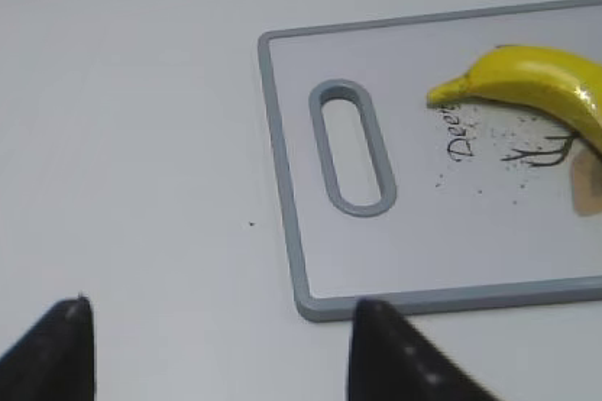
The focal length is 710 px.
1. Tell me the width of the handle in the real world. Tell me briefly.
It's about 1.6 inches across.
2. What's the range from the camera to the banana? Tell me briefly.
About 16.3 inches.
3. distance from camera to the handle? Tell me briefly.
18.6 inches or so.
